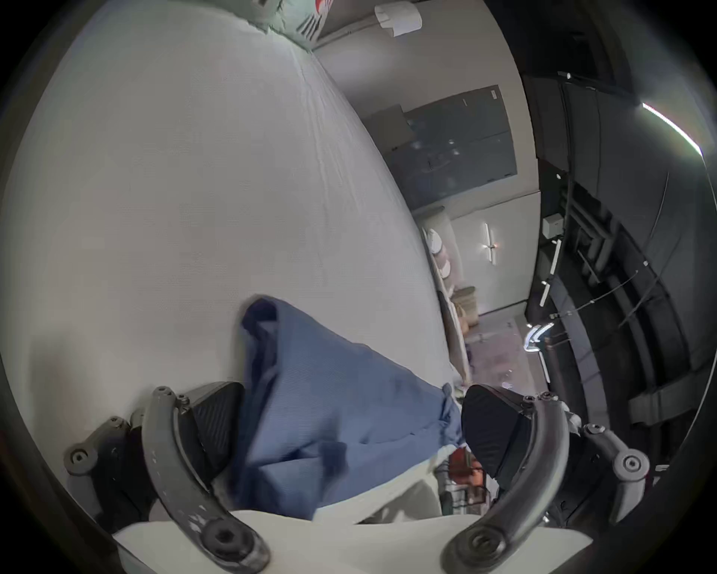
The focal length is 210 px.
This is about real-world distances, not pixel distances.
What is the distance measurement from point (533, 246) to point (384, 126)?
4.048 m

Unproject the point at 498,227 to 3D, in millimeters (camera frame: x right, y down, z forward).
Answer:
(2555, -1083, 3264)

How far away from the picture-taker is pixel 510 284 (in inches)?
176.18

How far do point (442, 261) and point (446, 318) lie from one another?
4.772 ft

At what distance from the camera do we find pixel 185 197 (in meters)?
0.087

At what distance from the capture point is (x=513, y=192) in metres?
2.693

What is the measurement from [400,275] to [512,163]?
3436mm

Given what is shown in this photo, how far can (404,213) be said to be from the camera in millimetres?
1022

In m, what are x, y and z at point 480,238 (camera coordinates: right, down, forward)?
(2.255, -0.898, 3.487)

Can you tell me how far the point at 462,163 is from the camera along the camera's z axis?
2491mm

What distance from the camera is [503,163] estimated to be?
2363 mm

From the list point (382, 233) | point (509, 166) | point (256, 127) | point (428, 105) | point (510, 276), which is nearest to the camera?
point (256, 127)

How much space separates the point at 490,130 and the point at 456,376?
346.4cm

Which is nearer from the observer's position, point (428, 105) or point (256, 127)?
point (256, 127)

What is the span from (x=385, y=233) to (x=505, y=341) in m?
7.670

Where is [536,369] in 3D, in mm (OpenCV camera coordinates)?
(5538, 2581, 4773)

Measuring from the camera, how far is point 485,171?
252.2 centimetres

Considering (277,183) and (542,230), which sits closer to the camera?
(277,183)

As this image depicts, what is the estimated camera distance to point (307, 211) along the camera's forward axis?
20.5 centimetres

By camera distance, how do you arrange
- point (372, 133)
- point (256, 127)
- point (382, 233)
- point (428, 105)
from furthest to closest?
point (428, 105), point (372, 133), point (382, 233), point (256, 127)

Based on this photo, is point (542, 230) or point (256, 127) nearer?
point (256, 127)

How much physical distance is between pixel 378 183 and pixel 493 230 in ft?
12.036

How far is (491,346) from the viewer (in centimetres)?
638.6
